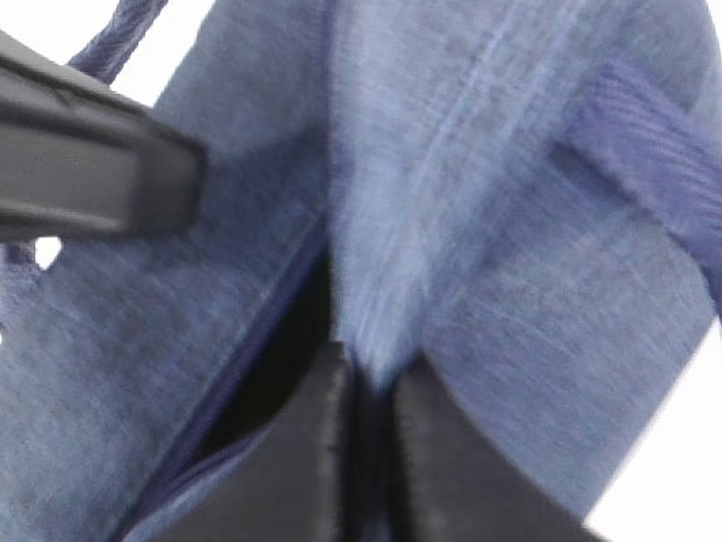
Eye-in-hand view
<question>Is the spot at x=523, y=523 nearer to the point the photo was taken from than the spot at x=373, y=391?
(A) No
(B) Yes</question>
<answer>(B) Yes</answer>
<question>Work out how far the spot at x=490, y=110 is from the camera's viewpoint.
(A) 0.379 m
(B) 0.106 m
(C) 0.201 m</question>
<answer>(B) 0.106 m</answer>
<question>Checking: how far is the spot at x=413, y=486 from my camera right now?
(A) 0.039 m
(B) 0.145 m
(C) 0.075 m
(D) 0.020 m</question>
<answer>(C) 0.075 m</answer>
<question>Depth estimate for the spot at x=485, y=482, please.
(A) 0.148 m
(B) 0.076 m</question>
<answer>(B) 0.076 m</answer>
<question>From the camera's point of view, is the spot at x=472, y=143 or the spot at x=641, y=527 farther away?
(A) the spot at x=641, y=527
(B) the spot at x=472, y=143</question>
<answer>(A) the spot at x=641, y=527</answer>
